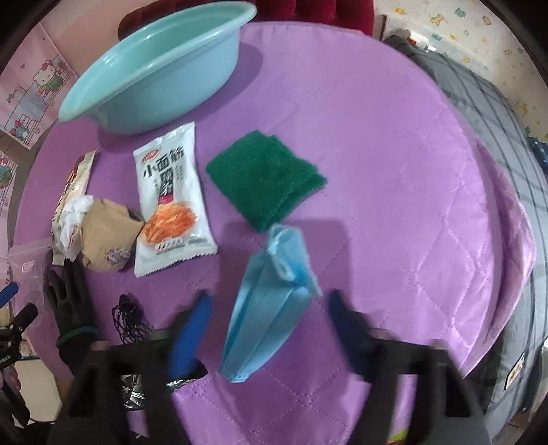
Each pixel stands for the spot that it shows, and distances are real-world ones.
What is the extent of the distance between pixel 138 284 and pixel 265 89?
236mm

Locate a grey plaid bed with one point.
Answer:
(496, 113)

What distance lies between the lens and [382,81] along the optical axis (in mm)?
182

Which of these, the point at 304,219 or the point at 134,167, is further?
the point at 134,167

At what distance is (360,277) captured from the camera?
5.31 inches

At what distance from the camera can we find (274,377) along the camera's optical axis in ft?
0.41

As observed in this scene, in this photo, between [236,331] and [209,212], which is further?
[209,212]

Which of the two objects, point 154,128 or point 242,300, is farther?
point 154,128

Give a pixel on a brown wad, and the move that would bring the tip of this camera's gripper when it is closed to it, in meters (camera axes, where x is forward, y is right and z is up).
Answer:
[106,236], offset (-0.011, -0.120, 0.037)

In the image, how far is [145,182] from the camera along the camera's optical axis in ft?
0.53

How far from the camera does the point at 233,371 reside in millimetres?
99

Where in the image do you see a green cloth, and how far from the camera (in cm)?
[267, 181], 14.6 cm

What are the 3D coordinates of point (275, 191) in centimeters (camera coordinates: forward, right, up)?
(14.2, 0.4, 3.2)

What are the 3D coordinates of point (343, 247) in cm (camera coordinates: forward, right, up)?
(14.1, 5.1, -0.7)

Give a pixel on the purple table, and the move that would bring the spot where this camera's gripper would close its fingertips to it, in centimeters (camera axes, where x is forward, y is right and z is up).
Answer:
[393, 170], offset (2.2, 10.4, 9.3)

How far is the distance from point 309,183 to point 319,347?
0.11 meters

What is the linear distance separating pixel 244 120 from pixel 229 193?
3.38 inches

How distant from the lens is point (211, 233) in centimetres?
15.4

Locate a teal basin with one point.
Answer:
[154,68]

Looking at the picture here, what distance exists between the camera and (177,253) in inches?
5.46

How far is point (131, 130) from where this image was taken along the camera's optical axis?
17.6cm

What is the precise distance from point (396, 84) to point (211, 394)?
385 mm

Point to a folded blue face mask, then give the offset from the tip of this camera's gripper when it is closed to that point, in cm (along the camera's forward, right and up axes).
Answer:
[270, 301], offset (-1.8, -0.1, 0.1)
